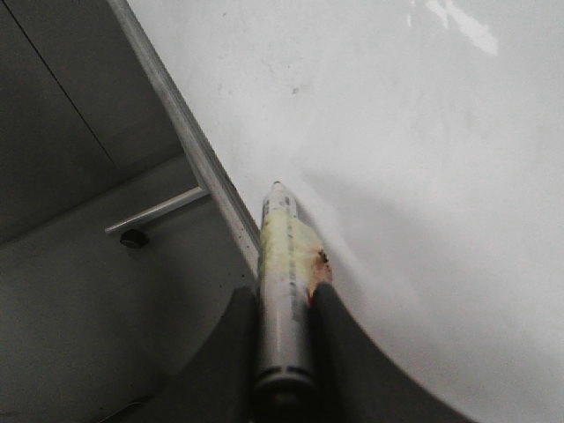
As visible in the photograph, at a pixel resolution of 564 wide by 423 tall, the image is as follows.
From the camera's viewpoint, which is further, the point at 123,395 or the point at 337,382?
the point at 123,395

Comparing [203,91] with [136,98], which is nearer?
[203,91]

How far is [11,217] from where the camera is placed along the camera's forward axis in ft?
4.009

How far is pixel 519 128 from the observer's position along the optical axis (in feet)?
0.502

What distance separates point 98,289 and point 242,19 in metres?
1.127

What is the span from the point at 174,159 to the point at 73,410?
729 mm

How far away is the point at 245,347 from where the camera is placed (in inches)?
3.30

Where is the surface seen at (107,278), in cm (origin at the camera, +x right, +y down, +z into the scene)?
(-50.4, 21.3, 122.4)

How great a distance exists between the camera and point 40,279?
1237mm

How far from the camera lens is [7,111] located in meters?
0.958

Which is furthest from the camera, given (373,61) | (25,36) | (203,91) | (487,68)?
(25,36)

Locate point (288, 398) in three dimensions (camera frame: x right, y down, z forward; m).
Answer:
(0.001, 0.034, 0.075)

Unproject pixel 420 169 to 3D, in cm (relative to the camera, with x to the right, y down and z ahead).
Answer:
(5.6, -1.4, 18.1)

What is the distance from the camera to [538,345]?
151 mm

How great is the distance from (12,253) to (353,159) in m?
1.371

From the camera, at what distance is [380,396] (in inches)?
2.64

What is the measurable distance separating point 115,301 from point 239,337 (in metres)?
1.219

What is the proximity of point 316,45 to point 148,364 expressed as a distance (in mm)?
1070

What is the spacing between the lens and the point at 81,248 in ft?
4.175

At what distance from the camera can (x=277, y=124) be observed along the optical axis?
24.3 centimetres

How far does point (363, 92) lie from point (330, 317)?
134 millimetres

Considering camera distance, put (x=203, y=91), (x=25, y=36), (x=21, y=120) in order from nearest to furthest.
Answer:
(x=203, y=91), (x=25, y=36), (x=21, y=120)

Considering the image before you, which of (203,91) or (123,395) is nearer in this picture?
(203,91)
